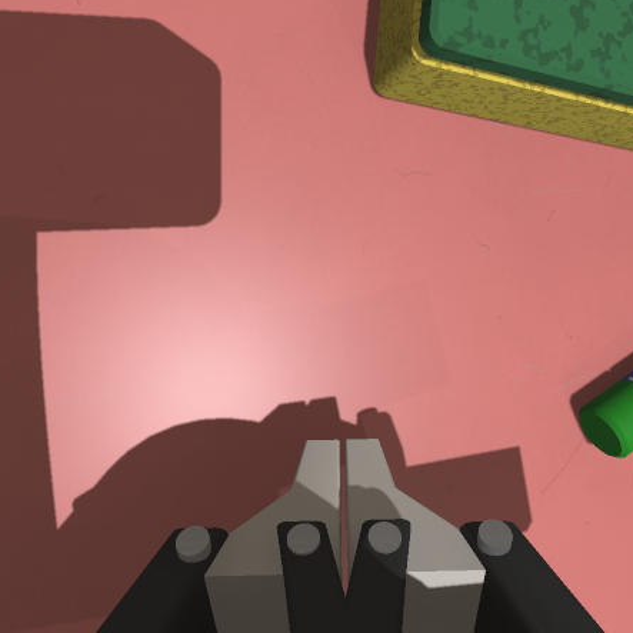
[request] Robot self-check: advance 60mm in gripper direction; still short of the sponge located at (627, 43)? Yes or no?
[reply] No.
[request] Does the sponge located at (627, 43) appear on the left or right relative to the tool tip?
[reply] right
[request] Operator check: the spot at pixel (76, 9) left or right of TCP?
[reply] left
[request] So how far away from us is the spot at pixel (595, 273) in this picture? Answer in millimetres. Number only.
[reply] 136
